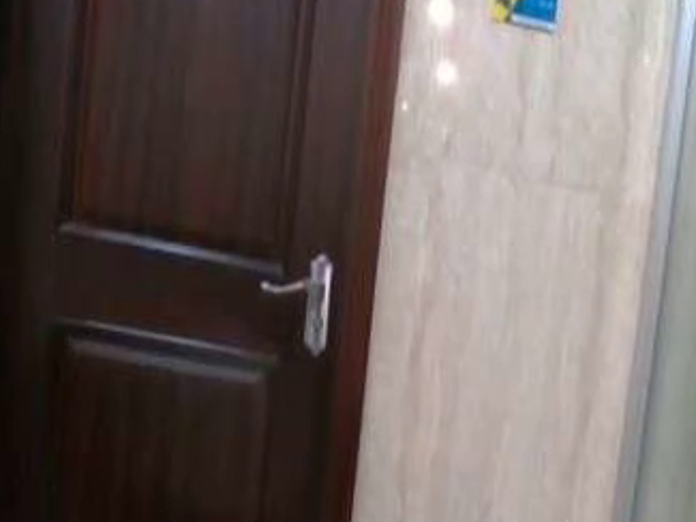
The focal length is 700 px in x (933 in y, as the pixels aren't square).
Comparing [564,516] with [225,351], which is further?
[225,351]

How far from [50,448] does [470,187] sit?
93.9 cm

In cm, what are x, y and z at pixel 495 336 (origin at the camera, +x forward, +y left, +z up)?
(134.3, -28.8, -10.9)

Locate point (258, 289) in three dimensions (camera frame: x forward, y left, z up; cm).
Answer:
(150.0, 17.6, -4.7)

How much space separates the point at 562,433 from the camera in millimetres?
1322

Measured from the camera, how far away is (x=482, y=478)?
4.394 feet

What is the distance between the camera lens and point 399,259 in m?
1.369

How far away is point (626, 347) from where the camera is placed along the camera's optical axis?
1.311 metres

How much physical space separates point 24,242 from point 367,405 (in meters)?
0.724

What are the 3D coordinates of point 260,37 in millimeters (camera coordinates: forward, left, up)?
(1505, 165, 332)

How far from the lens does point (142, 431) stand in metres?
1.525

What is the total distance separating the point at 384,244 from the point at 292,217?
220mm

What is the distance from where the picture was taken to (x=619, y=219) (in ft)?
4.333

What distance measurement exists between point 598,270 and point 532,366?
0.194 meters

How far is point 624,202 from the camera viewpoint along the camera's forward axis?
132.1 cm

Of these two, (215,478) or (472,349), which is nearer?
(472,349)

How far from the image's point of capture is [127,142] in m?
1.531

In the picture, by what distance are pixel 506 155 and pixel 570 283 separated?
8.88 inches

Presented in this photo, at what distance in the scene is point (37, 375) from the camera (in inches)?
60.75

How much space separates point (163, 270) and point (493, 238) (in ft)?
2.196
